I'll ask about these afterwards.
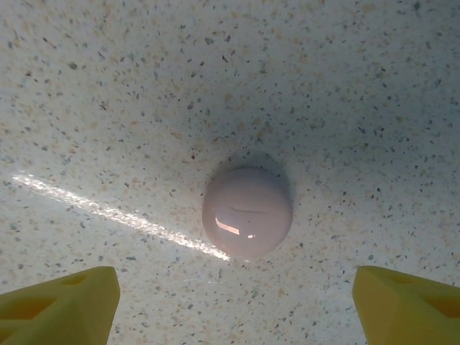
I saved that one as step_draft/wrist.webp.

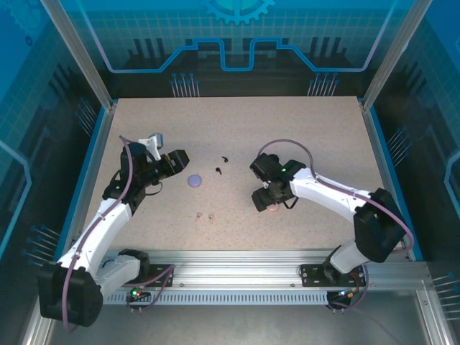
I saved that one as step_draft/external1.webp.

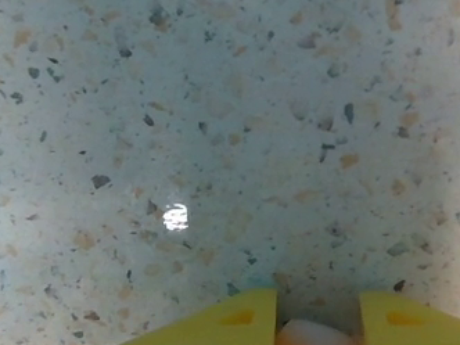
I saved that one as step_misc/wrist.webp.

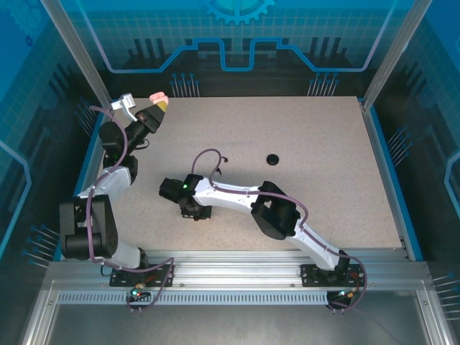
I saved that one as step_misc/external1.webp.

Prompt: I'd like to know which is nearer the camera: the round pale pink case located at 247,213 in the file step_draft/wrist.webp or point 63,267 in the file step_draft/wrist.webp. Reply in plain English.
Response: When the round pale pink case located at 247,213 in the file step_draft/wrist.webp and point 63,267 in the file step_draft/wrist.webp are compared by distance to the camera, the closer is the round pale pink case located at 247,213 in the file step_draft/wrist.webp.

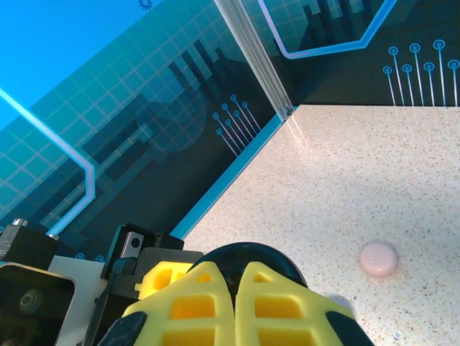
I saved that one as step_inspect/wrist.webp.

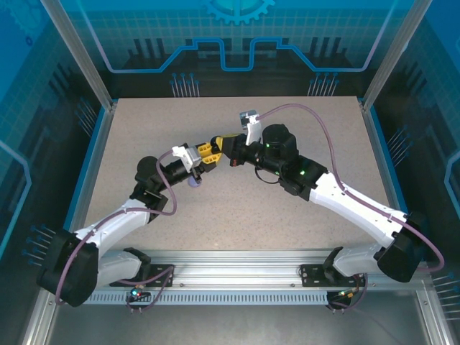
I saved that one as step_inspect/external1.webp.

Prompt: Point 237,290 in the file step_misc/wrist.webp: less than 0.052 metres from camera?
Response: No

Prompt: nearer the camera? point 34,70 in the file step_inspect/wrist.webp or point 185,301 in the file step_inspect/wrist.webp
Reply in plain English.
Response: Between point 185,301 in the file step_inspect/wrist.webp and point 34,70 in the file step_inspect/wrist.webp, the nearer to the camera turns out to be point 185,301 in the file step_inspect/wrist.webp.

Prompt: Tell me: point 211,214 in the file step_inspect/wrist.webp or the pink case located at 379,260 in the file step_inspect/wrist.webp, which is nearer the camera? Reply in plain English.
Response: The nearer to the camera, of point 211,214 in the file step_inspect/wrist.webp and the pink case located at 379,260 in the file step_inspect/wrist.webp, is the pink case located at 379,260 in the file step_inspect/wrist.webp.

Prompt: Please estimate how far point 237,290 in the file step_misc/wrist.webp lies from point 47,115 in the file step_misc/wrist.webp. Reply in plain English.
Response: Between point 237,290 in the file step_misc/wrist.webp and point 47,115 in the file step_misc/wrist.webp, the distance is 0.042 metres.

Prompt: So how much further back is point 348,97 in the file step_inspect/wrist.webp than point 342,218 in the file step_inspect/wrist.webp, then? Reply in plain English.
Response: Measured from the camera, point 348,97 in the file step_inspect/wrist.webp sits behind point 342,218 in the file step_inspect/wrist.webp by 0.197 metres.

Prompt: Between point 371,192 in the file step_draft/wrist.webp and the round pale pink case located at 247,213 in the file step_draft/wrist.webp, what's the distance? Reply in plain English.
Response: Between point 371,192 in the file step_draft/wrist.webp and the round pale pink case located at 247,213 in the file step_draft/wrist.webp, the distance is 0.080 metres.

